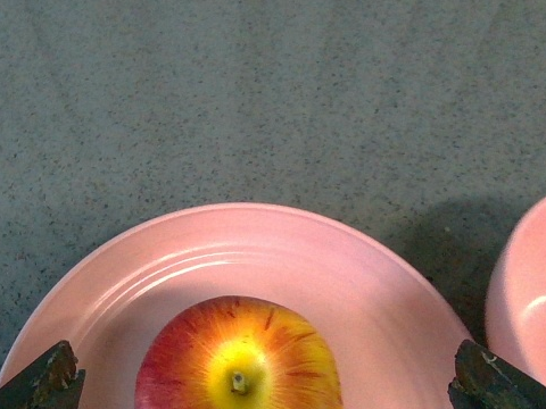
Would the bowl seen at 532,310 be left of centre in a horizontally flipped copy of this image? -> yes
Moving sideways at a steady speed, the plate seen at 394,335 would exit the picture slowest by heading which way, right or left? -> left
